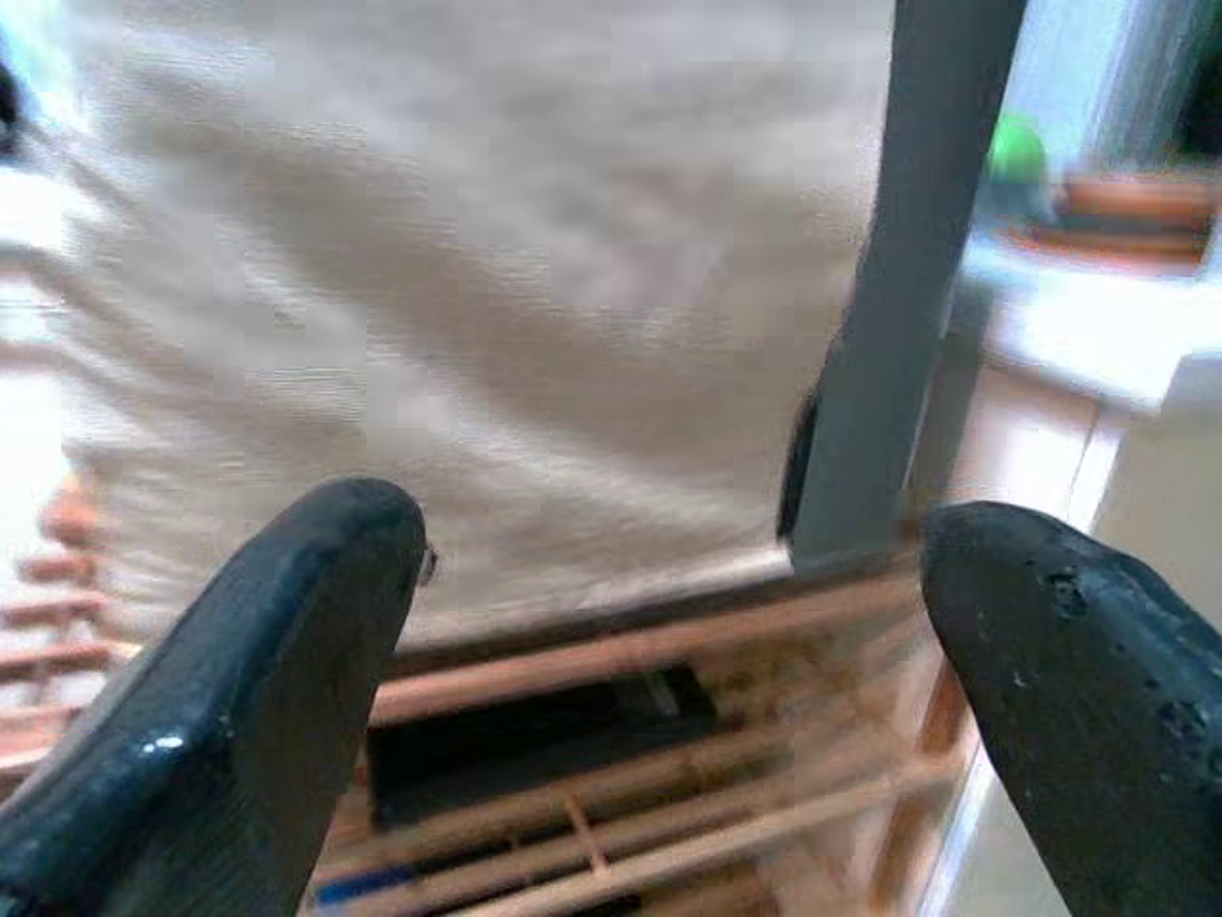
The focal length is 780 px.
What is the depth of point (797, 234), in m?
0.34
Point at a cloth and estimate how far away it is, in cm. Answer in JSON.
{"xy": [480, 287], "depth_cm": 30.8}
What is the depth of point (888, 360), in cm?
42.2
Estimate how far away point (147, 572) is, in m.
0.31
